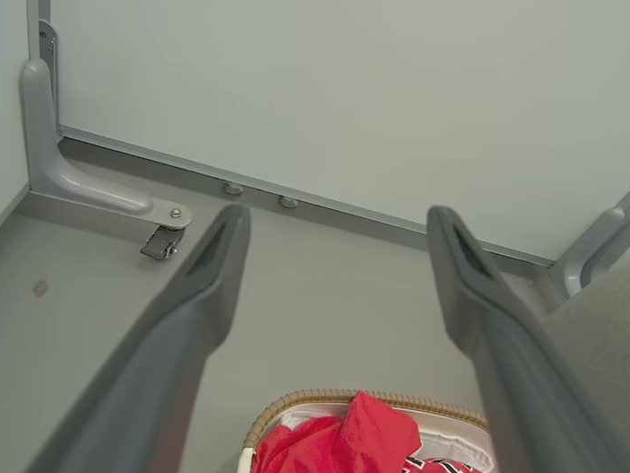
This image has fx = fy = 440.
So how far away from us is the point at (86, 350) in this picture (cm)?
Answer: 53.4 centimetres.
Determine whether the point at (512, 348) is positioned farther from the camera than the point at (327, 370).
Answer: No.
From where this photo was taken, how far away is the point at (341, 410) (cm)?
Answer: 43.8 centimetres.
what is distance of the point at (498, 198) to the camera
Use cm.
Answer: 76.0 centimetres.
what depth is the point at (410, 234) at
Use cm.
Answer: 85.1 centimetres.
